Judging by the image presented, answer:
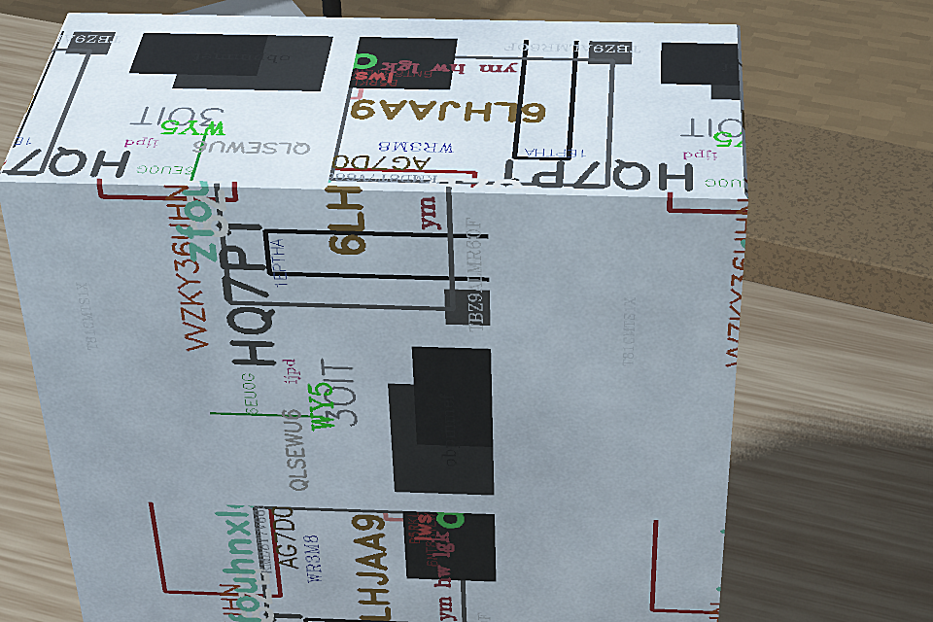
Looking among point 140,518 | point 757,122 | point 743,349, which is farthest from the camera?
point 757,122

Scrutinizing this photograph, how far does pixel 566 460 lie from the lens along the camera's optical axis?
476 mm

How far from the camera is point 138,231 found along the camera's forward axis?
0.445 metres

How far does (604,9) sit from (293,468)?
7.579 ft

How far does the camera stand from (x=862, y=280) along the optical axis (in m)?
0.735

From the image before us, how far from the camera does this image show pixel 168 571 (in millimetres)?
508

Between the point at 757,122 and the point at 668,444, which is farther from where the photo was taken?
the point at 757,122

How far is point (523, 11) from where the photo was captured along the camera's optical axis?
9.008 feet

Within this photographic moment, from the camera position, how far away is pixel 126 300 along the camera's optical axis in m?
0.457

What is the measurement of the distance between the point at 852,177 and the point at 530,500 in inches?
12.76

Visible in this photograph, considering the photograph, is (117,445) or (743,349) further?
(743,349)

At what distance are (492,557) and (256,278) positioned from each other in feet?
0.309

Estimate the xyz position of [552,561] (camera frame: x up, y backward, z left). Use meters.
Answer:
(-0.058, -0.496, -0.020)

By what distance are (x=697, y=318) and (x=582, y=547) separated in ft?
0.239

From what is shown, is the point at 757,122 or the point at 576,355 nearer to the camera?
the point at 576,355

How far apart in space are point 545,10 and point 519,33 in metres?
2.293

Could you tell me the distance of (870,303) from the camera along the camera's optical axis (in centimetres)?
74.0

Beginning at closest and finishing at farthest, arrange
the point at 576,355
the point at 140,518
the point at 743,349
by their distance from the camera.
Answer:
the point at 576,355 → the point at 140,518 → the point at 743,349

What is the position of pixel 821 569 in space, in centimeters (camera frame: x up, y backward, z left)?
(-7.8, -64.5, -10.8)

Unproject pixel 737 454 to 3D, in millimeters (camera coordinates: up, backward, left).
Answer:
(-46, -686, -87)

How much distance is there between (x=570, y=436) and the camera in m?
0.472

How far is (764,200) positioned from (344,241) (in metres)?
0.344

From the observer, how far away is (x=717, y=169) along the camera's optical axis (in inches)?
17.12
